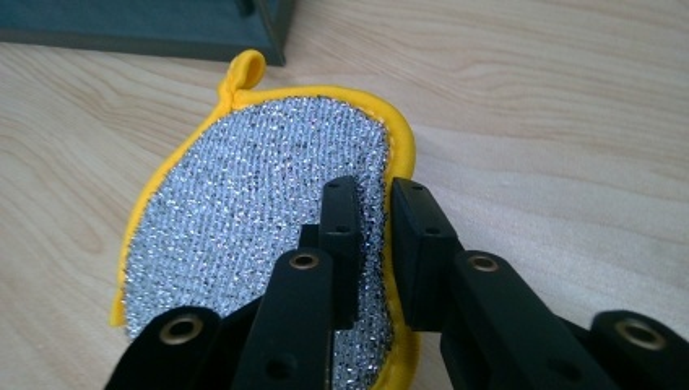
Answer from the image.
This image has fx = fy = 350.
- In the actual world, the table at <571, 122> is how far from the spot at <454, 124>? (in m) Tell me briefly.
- The distance is about 0.045 m.
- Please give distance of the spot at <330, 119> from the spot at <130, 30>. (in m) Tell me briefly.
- ~0.159 m
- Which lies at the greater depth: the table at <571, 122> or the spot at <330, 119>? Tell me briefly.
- The table at <571, 122>, it's more distant.
